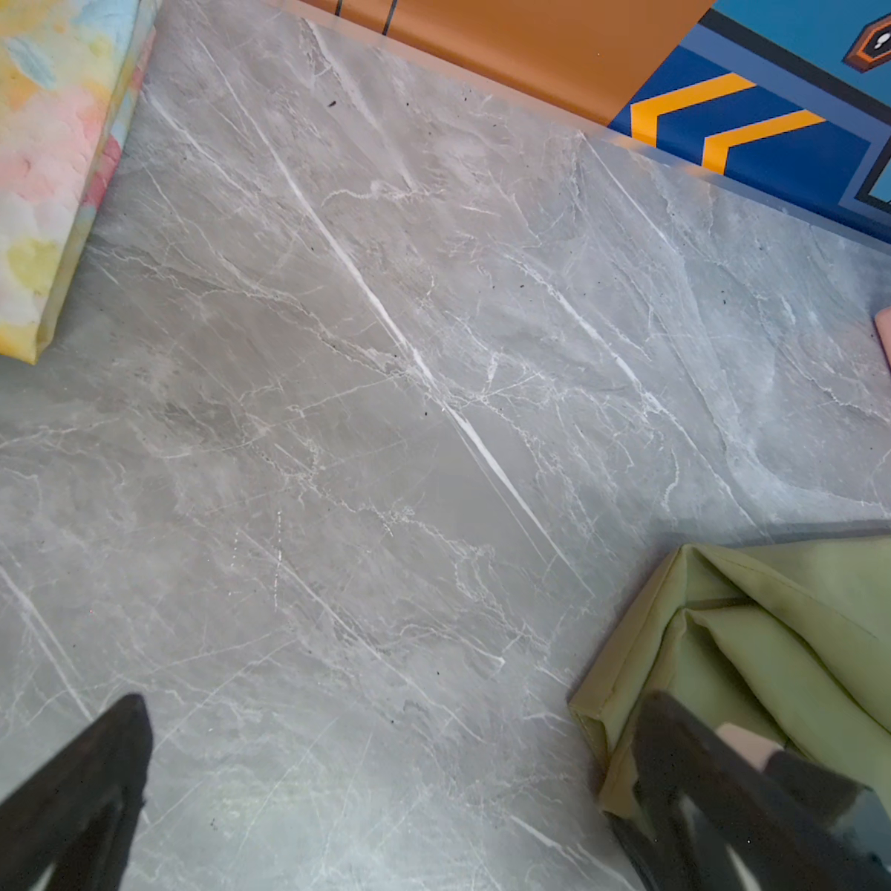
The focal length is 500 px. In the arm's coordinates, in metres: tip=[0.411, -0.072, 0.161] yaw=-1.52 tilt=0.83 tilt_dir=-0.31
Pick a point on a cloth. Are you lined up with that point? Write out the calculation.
Cloth: pixel (857, 647)
Spot straight below the gripper: (285, 651)
Error right in the picture ≈ 0.338 m
Error up in the picture ≈ -0.008 m
Picture right, in the arm's axes = (cos(yaw), sin(yaw)) = (cos(-1.52), sin(-1.52)) = (0.051, -0.999)
Picture up, in the arm's axes = (-sin(yaw), cos(yaw)) = (0.999, 0.051)
Move = error right · picture right + error up · picture up = 0.338 · (0.051, -0.999) + (-0.008) · (0.999, 0.051) = (0.009, -0.338) m
New position = tip + move = (0.411, -0.072) + (0.009, -0.338) = (0.420, -0.410) m
Length of the move = √(0.009² + (-0.338)²) = 0.338 m
Lined up (within 0.02 m)? 0.338 ≥ 0.02, so no
